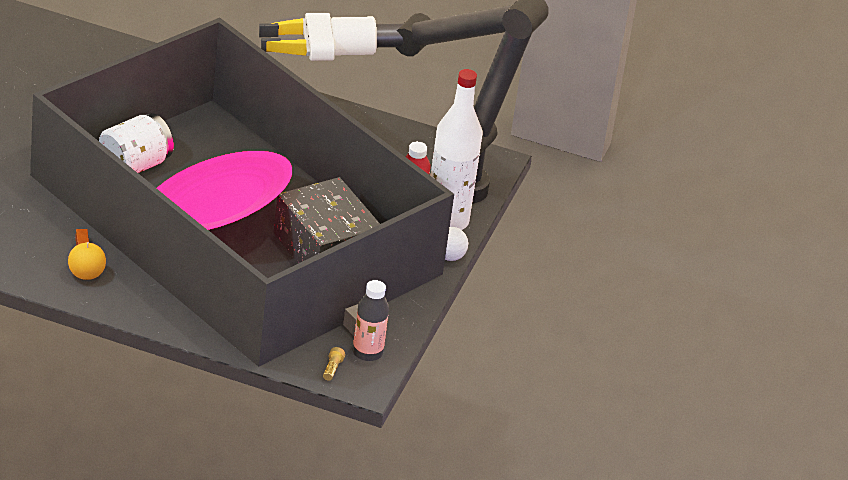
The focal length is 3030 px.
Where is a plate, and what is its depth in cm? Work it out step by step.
Pixel: (228, 186)
Endpoints: (180, 207), (288, 161)
Apparent size = √((288 − 180)² + (207 − 161)²) = 117 px
True size ≈ 19.8 cm
Depth = focal length × true size / apparent size = 3030 × 19.8 / 117 = 512.8 cm
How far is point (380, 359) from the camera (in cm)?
484.3
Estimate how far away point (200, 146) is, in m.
5.225
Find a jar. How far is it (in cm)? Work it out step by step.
Pixel: (140, 141)
Endpoints: (128, 121), (148, 167)
Apparent size = √((148 − 128)² + (167 − 121)²) = 50 px
True size ≈ 8.6 cm
Depth = focal length × true size / apparent size = 3030 × 8.6 / 50 = 521.2 cm
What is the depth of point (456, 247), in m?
5.022
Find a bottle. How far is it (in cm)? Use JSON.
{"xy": [371, 323], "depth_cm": 478.8}
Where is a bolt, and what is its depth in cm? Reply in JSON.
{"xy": [333, 362], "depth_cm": 479.5}
